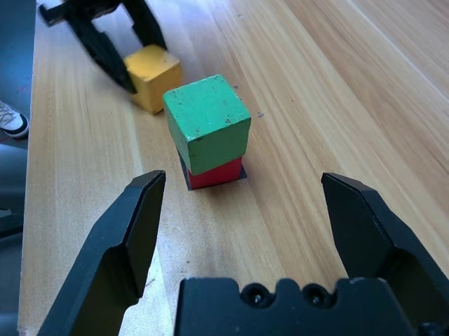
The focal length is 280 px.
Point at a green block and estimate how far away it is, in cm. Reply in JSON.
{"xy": [207, 122], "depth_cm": 15.4}
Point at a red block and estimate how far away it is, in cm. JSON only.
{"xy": [214, 176], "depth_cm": 20.9}
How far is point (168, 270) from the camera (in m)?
0.19
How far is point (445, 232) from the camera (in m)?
0.20
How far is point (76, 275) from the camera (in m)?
0.07
